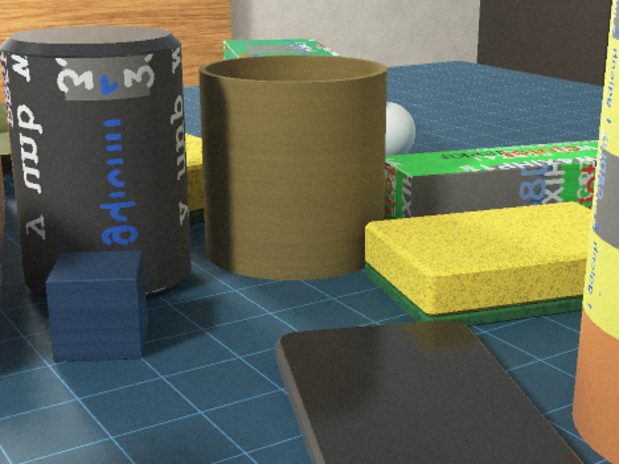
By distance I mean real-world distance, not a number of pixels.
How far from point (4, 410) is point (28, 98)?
0.13 meters

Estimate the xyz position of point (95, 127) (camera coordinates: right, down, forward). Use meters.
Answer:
(-0.084, -0.041, 0.389)

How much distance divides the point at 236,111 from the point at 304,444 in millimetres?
175

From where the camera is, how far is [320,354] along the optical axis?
13.78 inches

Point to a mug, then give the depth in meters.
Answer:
(291, 163), 0.430 meters

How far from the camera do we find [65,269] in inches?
14.42

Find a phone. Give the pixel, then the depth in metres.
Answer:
[447, 463], 0.279 metres

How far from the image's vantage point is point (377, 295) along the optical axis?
0.43 m

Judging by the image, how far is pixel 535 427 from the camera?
11.77 inches

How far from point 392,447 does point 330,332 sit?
0.09 meters

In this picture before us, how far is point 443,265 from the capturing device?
15.32 inches

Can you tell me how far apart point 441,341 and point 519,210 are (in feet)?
0.40

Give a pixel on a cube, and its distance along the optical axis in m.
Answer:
[97,306], 0.358 m

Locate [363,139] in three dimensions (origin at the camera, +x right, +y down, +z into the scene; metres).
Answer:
(0.024, -0.041, 0.440)

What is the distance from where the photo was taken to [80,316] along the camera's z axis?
1.178 ft

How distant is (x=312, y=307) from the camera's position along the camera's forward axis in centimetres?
41.5

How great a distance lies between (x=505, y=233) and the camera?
428 mm
